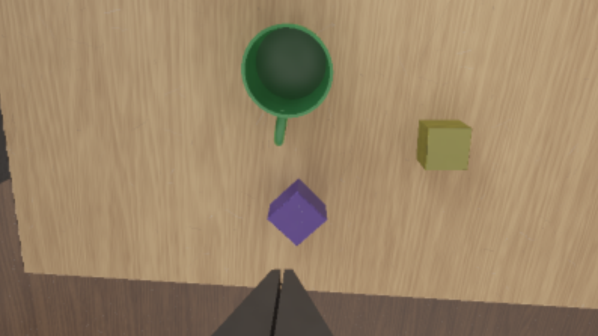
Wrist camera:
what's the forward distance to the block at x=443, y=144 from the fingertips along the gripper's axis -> approx. 0.335 metres
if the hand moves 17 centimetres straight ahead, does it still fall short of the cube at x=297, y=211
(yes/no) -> yes
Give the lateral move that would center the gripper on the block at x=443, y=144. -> 0.143 metres to the right
